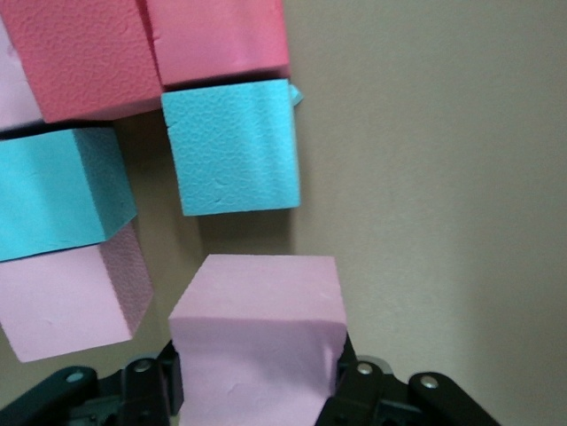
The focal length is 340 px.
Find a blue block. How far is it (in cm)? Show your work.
Location: (231, 132)
Edges: (225, 85), (239, 210)
Span in the image = sqrt((239 - 225)^2 + (210 - 85)^2) = 126 px
Physical span: about 5.8 cm
Depth = focal length * physical span / span in the image = 340 * 5.8 / 126 = 15.7 cm
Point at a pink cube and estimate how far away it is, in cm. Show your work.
Location: (205, 39)
Edges: (154, 43), (285, 34)
Span in the image = sqrt((285 - 154)^2 + (43 - 34)^2) = 131 px
Physical span: about 5.8 cm
Depth = focal length * physical span / span in the image = 340 * 5.8 / 131 = 15.1 cm
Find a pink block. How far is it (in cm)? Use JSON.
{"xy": [77, 299], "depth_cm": 18.3}
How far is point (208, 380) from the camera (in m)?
0.13
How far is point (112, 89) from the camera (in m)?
0.16
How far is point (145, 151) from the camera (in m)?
0.22
